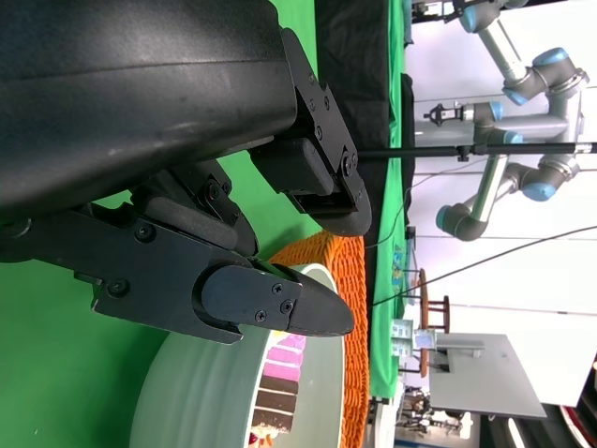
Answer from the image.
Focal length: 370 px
Relative to the camera, the spot at column 140, row 327 sits at a depth of 0.22 m.
Relative to the camera, the spot at column 555, row 257 sits at a depth of 1.98 m.
Relative to the camera, the bowl at pixel column 205, row 412 sits at a depth of 0.15 m.
Relative to the camera, the basket at pixel column 345, row 280 sits at a depth of 0.49 m.
Relative to the camera, the spot at column 468, row 312 sits at a depth of 2.13 m.
Relative to the camera, the spot at column 573, row 307 sits at a depth of 1.95 m.
In this image, the depth of the spot at column 574, row 75 is roughly 1.46 m.
